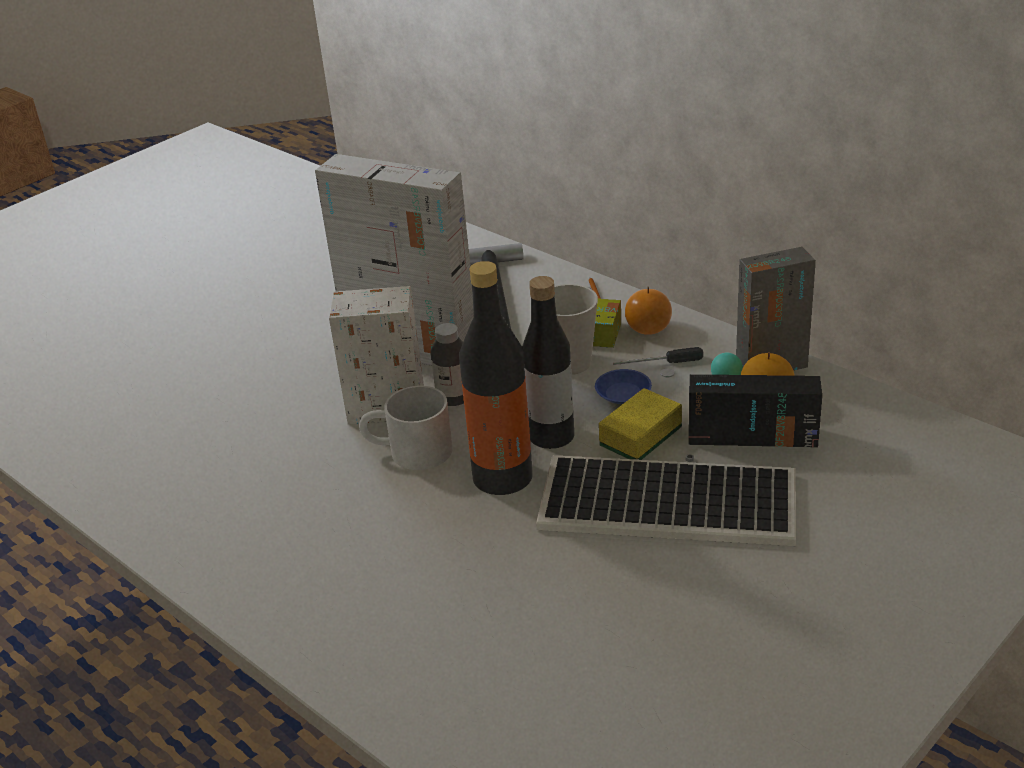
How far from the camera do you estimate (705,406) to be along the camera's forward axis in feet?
5.299

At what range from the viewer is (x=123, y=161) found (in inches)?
98.13

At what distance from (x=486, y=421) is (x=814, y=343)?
0.877 m

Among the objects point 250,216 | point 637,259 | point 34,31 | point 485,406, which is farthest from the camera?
point 34,31

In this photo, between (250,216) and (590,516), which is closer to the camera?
(590,516)

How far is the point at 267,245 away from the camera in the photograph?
7.128 ft

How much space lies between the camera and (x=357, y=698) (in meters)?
1.346

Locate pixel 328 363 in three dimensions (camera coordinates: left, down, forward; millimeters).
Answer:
(264, -30, 1866)

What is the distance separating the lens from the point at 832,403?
170.4 cm

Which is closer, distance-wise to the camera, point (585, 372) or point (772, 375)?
point (772, 375)

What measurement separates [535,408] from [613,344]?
0.252 meters

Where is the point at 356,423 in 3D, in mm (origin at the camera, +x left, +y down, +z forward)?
(209, 53, 1739)

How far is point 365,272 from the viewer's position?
1797 millimetres

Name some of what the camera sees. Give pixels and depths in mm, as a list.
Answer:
- box [776, 306]: 1702 mm

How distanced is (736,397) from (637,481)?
0.163 meters

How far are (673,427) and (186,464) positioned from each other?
2.087ft

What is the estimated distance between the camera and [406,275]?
1.767 metres

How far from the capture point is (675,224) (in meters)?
2.305
